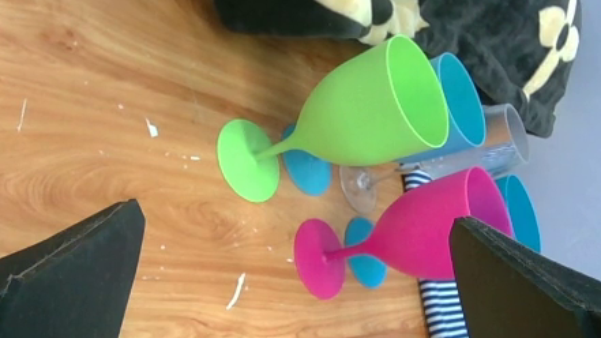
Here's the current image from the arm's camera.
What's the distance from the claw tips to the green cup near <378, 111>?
205 mm
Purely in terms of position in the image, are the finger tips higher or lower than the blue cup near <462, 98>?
lower
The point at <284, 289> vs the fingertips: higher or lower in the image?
lower
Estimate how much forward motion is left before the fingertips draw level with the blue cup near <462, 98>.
260 mm
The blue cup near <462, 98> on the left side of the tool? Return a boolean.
false
